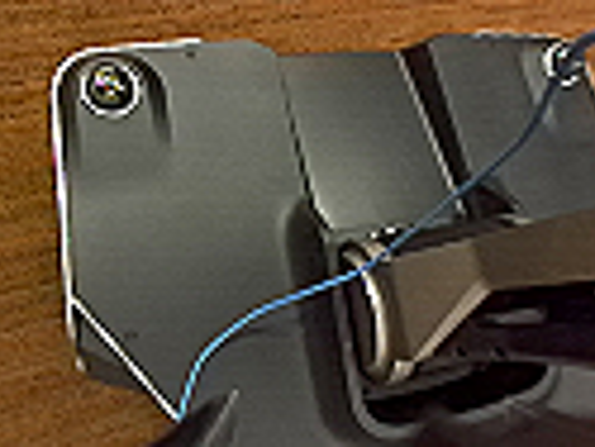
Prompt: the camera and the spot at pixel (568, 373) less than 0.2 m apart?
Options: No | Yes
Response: No

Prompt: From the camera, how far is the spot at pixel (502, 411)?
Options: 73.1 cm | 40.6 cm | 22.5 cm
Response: 40.6 cm

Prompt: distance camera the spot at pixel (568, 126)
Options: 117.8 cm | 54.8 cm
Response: 54.8 cm

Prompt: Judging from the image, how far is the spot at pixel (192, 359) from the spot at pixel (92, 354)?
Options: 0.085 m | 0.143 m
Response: 0.085 m

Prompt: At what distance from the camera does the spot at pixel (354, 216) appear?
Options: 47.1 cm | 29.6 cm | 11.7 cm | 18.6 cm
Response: 47.1 cm

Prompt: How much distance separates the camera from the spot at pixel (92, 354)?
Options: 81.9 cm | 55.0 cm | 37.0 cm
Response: 37.0 cm

